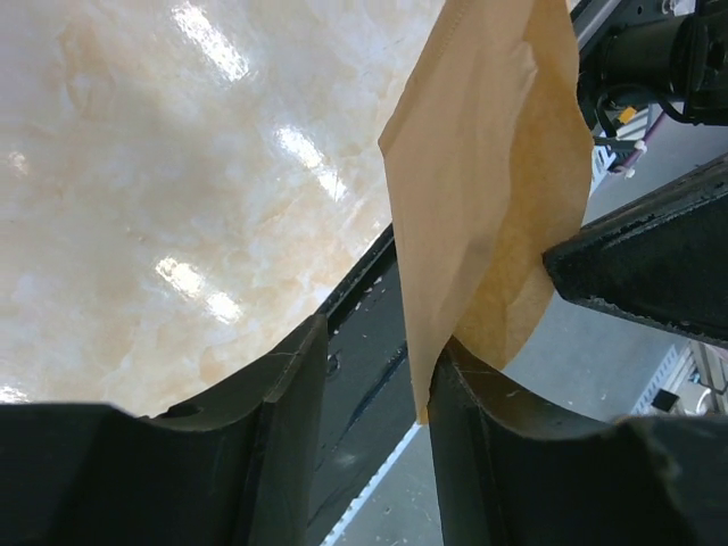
For this image, determine the depth of the spot at column 675, row 99. Reply in plain English. -> The spot at column 675, row 99 sits 33.6 cm from the camera.
What is the Euclidean distance between the spot at column 603, row 185 and the spot at column 81, row 337? Reply in plain English. -> A string stretched from the spot at column 603, row 185 to the spot at column 81, row 337 would measure 44.3 cm.
Which is the more faraway one, the spot at column 603, row 185 or the spot at column 81, row 337? Reply in plain English. -> As for the spot at column 603, row 185 and the spot at column 81, row 337, the farther away is the spot at column 603, row 185.
